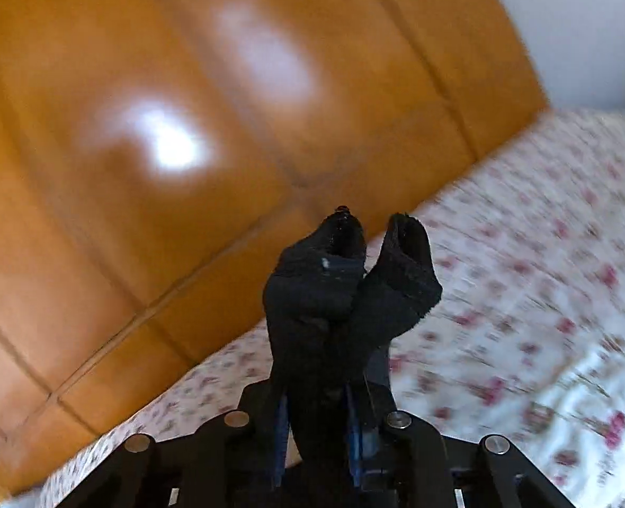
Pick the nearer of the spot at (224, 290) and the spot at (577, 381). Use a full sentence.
For the spot at (224, 290) versus the spot at (577, 381), closer to the camera is the spot at (577, 381).
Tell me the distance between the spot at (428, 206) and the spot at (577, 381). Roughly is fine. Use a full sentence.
A straight line from the spot at (428, 206) to the spot at (577, 381) would be 0.44 meters long.
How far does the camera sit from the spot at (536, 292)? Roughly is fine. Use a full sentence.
The spot at (536, 292) lies at roughly 0.29 meters from the camera.
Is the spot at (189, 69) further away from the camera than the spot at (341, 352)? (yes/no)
yes
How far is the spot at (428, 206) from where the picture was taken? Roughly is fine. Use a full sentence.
Along the camera's viewing axis, the spot at (428, 206) is 0.58 meters out.
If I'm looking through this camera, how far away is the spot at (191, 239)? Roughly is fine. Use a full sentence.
The distance between the camera and the spot at (191, 239) comes out to 0.55 meters.
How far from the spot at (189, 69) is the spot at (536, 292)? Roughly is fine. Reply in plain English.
Straight-line distance, the spot at (536, 292) to the spot at (189, 69): 0.61 meters.
